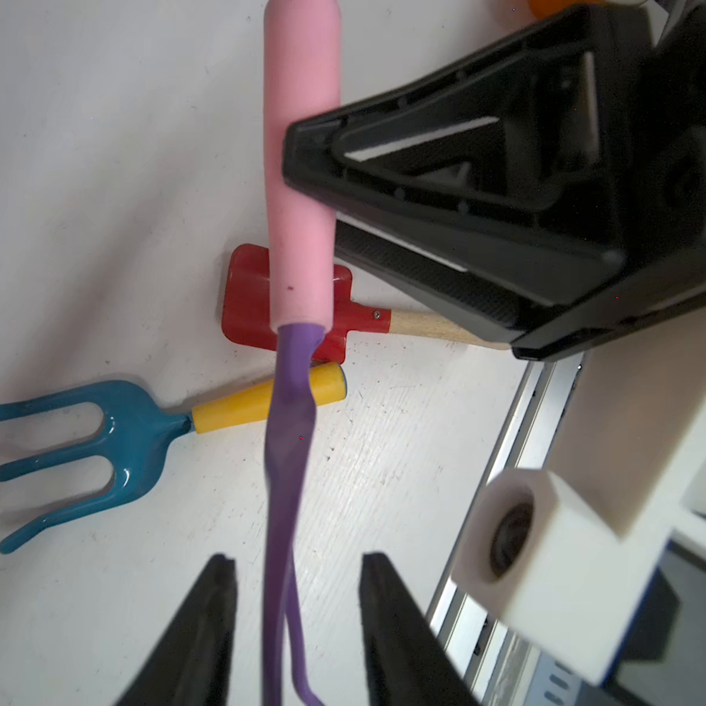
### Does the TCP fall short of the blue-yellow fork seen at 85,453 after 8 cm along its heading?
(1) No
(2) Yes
2

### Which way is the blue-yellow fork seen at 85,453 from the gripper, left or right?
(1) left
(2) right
1

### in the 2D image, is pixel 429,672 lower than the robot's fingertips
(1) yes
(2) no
1

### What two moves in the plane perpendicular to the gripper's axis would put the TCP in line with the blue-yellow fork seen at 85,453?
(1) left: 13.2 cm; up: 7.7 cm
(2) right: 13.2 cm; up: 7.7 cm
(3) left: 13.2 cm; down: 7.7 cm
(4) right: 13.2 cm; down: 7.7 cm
3

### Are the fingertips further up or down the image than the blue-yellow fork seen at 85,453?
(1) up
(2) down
2

